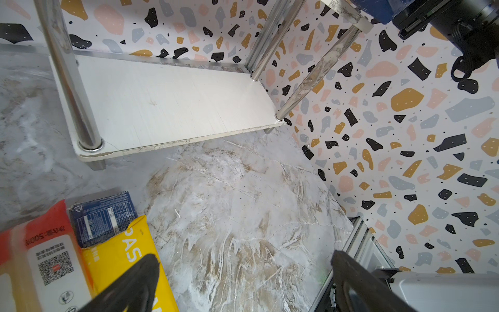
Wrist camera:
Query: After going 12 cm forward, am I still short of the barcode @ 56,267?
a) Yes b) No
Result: b
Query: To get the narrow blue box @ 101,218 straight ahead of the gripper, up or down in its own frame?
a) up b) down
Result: b
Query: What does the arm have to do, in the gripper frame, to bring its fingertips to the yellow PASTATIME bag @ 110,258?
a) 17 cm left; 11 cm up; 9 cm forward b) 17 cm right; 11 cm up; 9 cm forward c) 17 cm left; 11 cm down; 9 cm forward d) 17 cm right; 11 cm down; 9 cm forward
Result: c
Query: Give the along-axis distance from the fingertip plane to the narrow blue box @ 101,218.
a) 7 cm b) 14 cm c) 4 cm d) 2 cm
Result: b
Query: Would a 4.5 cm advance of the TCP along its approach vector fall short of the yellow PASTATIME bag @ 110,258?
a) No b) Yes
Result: b
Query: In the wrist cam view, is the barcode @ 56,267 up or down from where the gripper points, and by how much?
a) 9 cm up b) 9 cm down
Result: b
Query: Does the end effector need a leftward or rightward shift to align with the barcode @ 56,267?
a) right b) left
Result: b
